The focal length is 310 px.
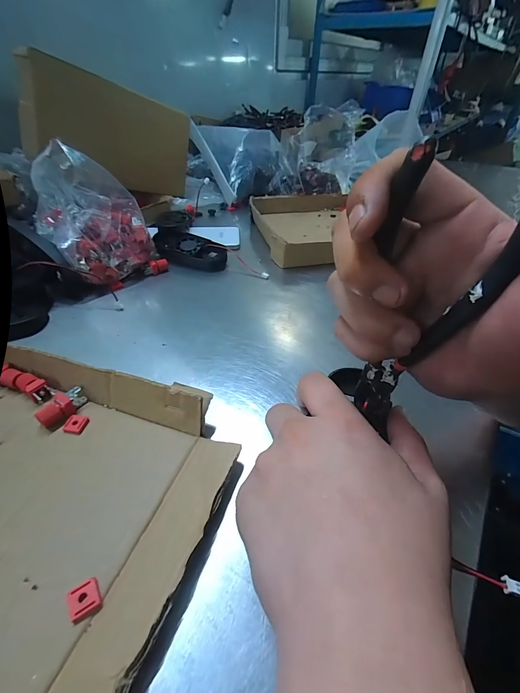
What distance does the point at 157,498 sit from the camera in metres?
0.192

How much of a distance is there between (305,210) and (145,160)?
317 mm

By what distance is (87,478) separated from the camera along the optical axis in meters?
0.199

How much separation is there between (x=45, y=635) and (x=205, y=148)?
74.4 centimetres

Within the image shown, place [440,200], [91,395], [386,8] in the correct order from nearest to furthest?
1. [440,200]
2. [91,395]
3. [386,8]

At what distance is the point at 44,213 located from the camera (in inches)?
14.61

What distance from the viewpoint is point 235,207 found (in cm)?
63.3

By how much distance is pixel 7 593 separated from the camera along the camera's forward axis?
0.155m

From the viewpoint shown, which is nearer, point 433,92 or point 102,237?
point 102,237

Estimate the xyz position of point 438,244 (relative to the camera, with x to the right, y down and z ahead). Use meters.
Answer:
(0.077, -0.044, 0.136)

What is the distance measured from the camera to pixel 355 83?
57.57 inches

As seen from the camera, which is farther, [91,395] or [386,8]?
[386,8]

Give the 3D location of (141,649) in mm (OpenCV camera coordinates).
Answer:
(-51, 130, 134)

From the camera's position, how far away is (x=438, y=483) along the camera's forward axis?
15.0 cm

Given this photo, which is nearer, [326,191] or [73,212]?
[73,212]

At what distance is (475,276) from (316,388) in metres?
0.095

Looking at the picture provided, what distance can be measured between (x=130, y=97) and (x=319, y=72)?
1.112m

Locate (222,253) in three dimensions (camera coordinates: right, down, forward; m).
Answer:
(-0.052, -0.128, 0.432)

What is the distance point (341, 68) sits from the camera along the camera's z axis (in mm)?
1352

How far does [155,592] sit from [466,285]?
20.4 centimetres

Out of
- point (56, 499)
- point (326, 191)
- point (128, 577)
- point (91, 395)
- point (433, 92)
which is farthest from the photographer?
point (433, 92)

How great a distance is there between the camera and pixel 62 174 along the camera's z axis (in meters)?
0.347

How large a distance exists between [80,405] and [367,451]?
0.709ft
